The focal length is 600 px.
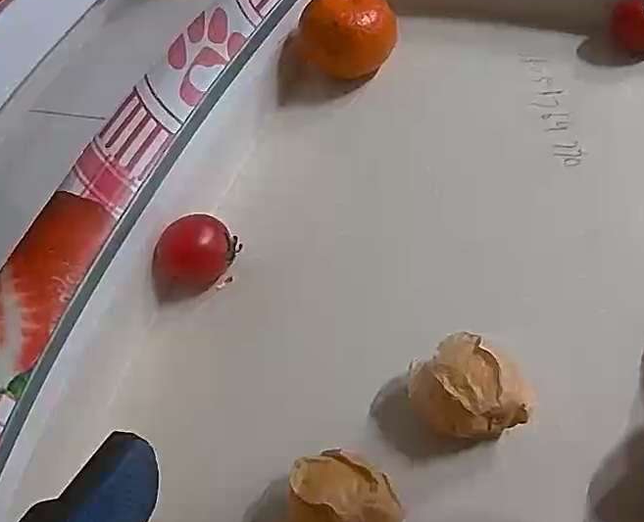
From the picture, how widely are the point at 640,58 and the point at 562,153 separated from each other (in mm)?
65

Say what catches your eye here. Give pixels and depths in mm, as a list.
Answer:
- shallow white tray (496, 221): 187 mm

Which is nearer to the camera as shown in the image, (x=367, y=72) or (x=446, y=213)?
(x=446, y=213)

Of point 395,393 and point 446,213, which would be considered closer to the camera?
point 395,393

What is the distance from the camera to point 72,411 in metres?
0.174

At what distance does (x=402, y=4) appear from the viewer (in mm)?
258

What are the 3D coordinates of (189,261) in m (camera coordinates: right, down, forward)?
(-0.043, 0.000, 0.193)

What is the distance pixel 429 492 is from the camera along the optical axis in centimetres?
14.8

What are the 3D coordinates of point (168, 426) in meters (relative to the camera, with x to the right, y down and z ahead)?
(-0.049, 0.051, 0.179)

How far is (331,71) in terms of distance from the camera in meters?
0.231

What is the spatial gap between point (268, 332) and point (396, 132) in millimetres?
88

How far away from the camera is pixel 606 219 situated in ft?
0.576

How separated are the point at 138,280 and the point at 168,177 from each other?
0.116 ft

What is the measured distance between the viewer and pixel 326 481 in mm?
133

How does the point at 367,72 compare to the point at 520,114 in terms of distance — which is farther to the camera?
the point at 367,72

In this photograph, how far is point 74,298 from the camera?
17.3cm

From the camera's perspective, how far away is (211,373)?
18.5cm
